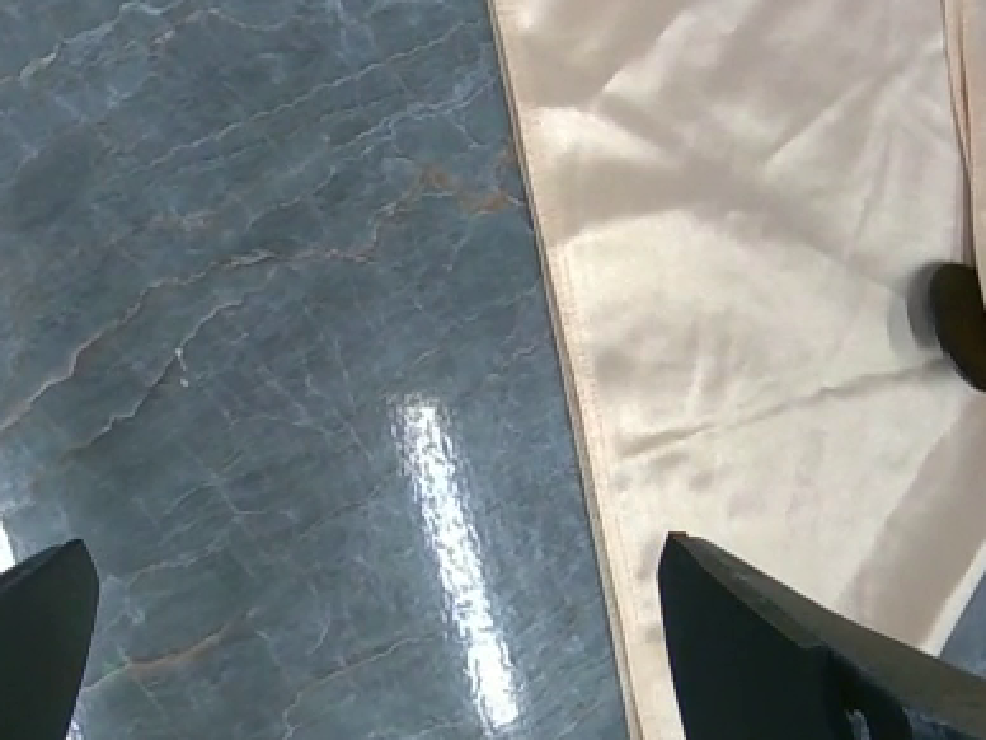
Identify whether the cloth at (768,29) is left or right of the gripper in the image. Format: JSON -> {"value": "right"}
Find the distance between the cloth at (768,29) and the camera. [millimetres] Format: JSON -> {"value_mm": 358}
